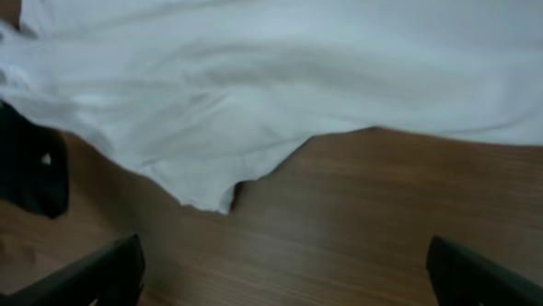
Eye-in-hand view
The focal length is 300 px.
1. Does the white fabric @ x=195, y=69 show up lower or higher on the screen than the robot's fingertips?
Higher
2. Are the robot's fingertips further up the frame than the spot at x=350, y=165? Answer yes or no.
No
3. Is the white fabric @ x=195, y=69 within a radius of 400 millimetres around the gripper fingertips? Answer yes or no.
Yes
